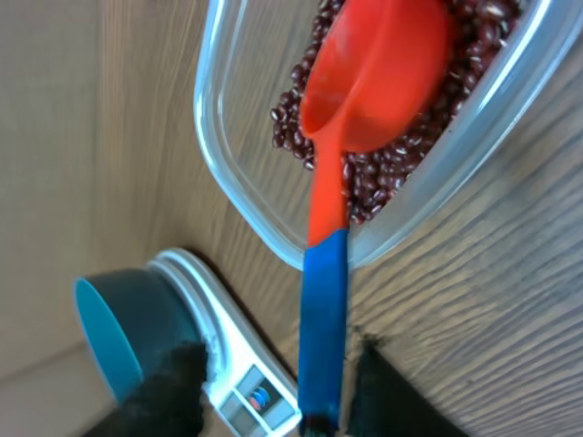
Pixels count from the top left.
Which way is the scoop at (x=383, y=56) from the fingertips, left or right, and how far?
33 millimeters right
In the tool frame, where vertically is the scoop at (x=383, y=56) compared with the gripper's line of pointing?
65 millimeters up
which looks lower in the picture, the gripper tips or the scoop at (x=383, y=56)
the gripper tips
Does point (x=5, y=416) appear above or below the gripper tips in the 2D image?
below
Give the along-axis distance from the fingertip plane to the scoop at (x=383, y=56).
73 millimeters
